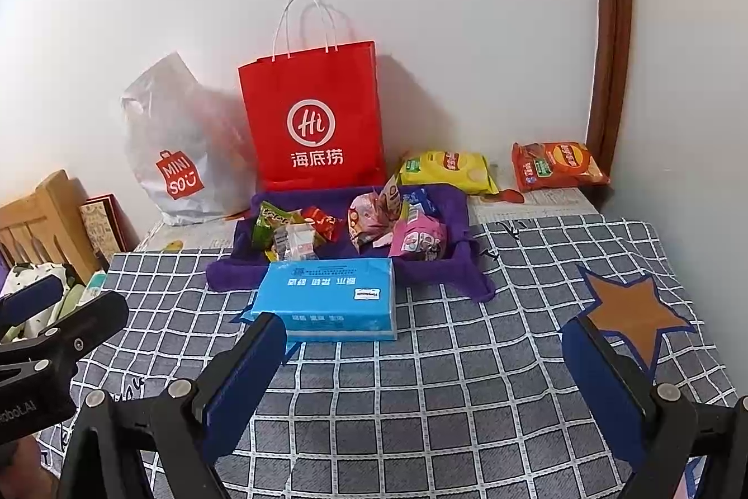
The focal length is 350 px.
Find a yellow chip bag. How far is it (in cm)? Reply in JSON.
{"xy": [465, 172], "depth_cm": 63.2}
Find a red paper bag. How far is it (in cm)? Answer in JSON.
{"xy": [313, 106], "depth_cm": 52.5}
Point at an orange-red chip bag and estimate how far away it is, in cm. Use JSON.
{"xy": [568, 164], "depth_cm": 64.8}
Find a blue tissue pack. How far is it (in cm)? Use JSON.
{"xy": [326, 300], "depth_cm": 34.5}
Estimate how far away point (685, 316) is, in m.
0.355
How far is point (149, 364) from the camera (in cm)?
30.5
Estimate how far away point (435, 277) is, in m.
0.430
